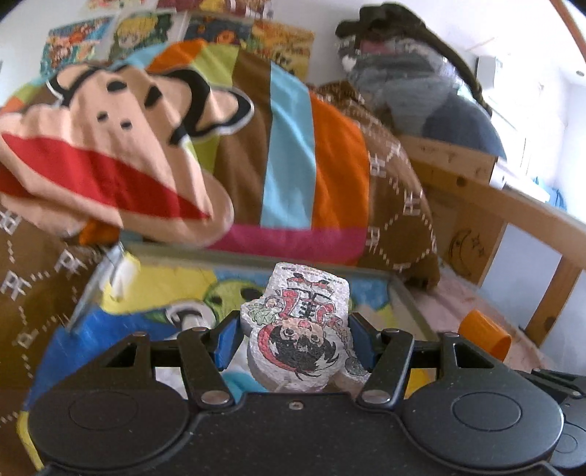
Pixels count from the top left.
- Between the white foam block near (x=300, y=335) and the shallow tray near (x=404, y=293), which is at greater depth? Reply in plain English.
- Looks like the shallow tray.
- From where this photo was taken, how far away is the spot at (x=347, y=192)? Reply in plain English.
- About 325 mm from the camera.
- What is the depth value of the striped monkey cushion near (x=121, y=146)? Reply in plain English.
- Close to 237 mm.
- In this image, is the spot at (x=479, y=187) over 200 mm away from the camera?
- Yes.
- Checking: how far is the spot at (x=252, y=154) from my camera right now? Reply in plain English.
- Estimated at 306 mm.
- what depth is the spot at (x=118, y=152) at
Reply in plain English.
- 237 mm, roughly.
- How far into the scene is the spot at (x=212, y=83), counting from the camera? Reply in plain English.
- I'd estimate 327 mm.
